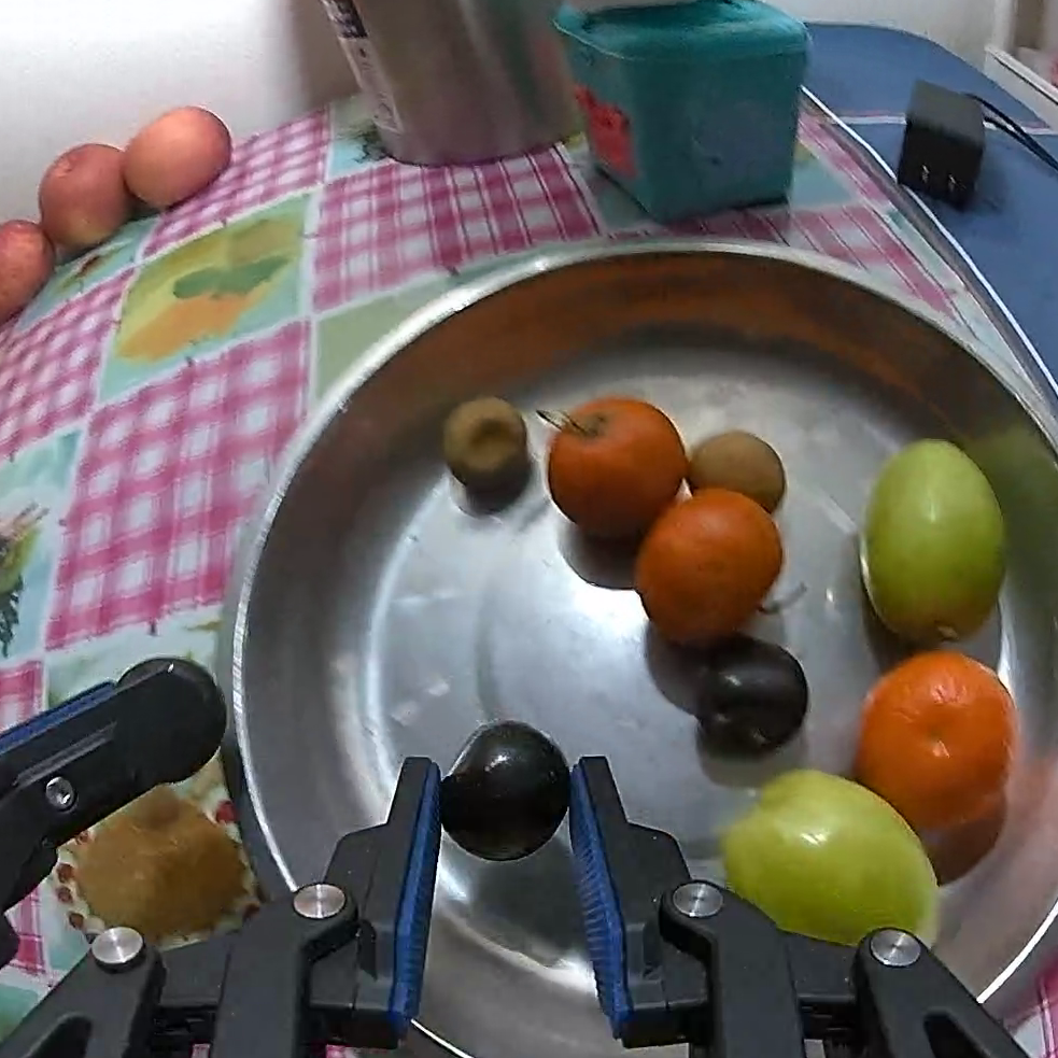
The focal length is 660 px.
> What's the brownish fruit at pixel x=617, y=452's width?
a. 0.015m
b. 0.007m
c. 0.034m
d. 0.074m
c
